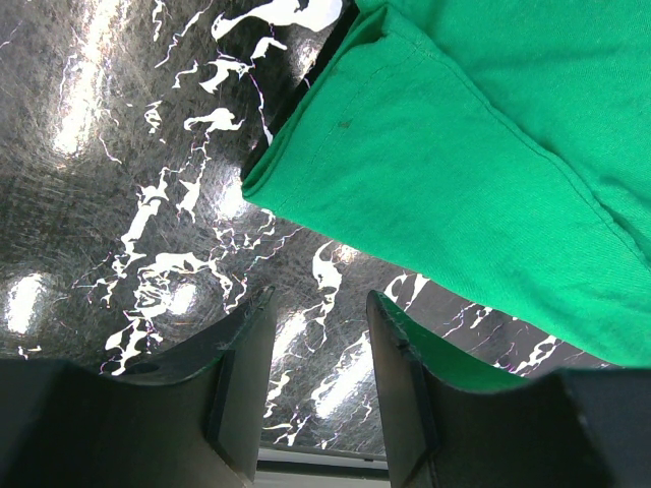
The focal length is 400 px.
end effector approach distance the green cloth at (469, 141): 3.2 in.
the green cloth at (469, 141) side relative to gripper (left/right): Right.
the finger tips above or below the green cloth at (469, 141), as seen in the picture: Below.
